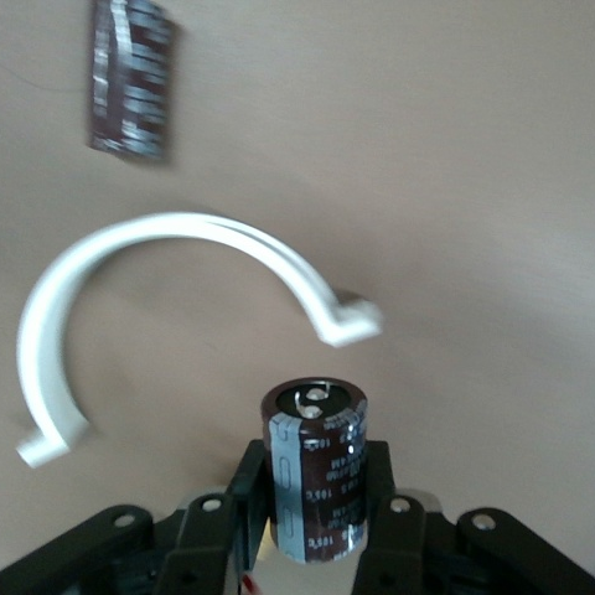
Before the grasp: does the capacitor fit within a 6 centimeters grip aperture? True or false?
True.
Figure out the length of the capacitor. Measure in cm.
Around 5.2 centimeters, longest side.
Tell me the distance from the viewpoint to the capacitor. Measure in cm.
That's 12.7 centimeters.
